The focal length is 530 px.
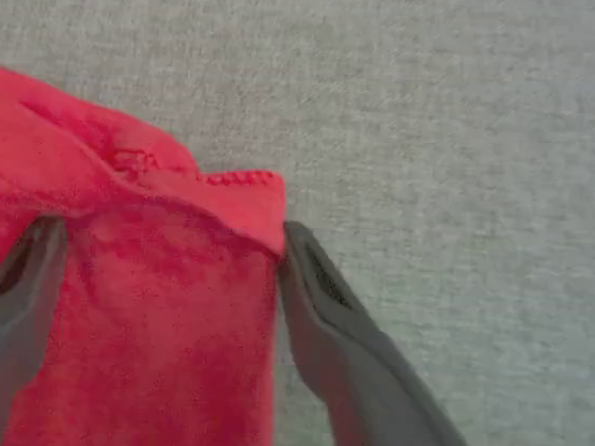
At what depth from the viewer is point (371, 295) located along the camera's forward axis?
128 millimetres

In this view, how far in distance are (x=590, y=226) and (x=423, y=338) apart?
0.156 ft

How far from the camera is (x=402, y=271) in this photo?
13.1 centimetres

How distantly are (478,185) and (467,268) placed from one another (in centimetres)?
2.0

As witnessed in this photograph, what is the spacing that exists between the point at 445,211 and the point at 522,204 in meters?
0.018

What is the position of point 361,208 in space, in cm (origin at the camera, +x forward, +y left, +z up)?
(13.1, -1.4, 0.4)

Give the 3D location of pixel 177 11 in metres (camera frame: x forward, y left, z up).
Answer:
(0.133, 0.030, 0.056)

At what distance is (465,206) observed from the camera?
5.37 inches

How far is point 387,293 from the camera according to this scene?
0.129 m

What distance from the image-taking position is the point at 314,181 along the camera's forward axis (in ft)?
0.428

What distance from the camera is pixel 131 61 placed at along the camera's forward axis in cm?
12.8

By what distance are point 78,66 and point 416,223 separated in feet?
0.299

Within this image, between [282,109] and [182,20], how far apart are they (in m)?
0.036

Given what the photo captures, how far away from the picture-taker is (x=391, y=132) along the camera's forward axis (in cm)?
13.7

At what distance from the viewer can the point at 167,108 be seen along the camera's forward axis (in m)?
0.127

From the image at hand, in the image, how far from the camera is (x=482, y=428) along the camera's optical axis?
0.422ft

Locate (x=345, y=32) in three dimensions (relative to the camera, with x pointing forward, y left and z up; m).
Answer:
(0.140, -0.012, 0.049)
